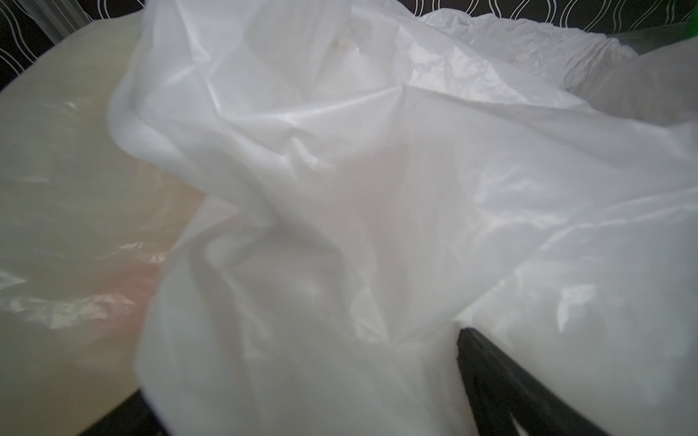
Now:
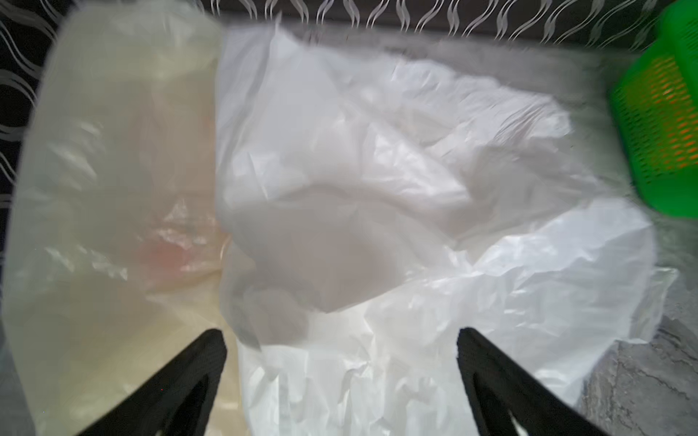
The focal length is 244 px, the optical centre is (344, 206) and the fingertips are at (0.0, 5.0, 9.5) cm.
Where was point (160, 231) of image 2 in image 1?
[126, 246]
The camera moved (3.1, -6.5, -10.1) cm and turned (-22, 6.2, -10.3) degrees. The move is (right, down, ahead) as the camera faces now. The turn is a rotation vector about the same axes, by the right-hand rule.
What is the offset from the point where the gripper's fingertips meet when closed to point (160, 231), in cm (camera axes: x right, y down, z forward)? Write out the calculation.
Match in image 1: (126, 246)
Lens distortion: small
Without the rotation = (126, 246) rotated by (22, -6.2, 10.3) degrees = (66, 101)
Parallax in y = 101 − 231 = -130 px
Pixels from centre = 101 − 206 = -105 px
Depth = (focal length × move down − pixels from centre × move ahead) ÷ parallax = (244 × (-6.5) − (-105) × (-10.1)) ÷ (-130) = (-1586 − 1060.5) ÷ (-130) = -2646.5 ÷ (-130) = 20.4 cm
Right of the camera = (x − centre x) × depth ÷ focal length = (160 − 344) × 20.4 ÷ 244 = -15.4 cm
Down from the camera = (y − centre y) × depth ÷ focal length = (231 − 206) × 20.4 ÷ 244 = 2.1 cm
From the fingertips = (right, down, depth) − fingertips = (-15.4, 2.1, 20.4) − (0.0, 5.0, 9.5) = (-15.4, -2.9, 10.9) cm
Is that point where the fingertips would close? no
